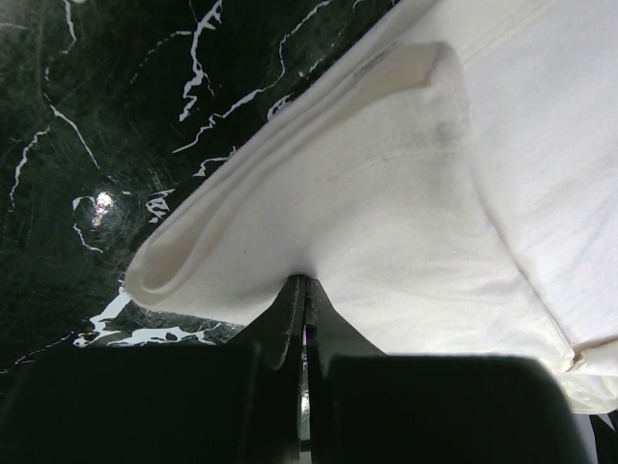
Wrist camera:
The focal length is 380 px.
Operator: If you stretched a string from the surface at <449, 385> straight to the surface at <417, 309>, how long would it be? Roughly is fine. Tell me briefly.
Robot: The distance separating the surface at <449, 385> and the surface at <417, 309> is roughly 16 centimeters.
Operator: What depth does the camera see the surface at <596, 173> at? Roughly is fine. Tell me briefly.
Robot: The camera is separated from the surface at <596, 173> by 15 centimeters.
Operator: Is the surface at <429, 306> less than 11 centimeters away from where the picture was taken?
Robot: No.
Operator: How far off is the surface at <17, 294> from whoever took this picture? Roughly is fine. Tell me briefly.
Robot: The camera is separated from the surface at <17, 294> by 12 centimeters.
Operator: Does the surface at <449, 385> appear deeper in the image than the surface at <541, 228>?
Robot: No.
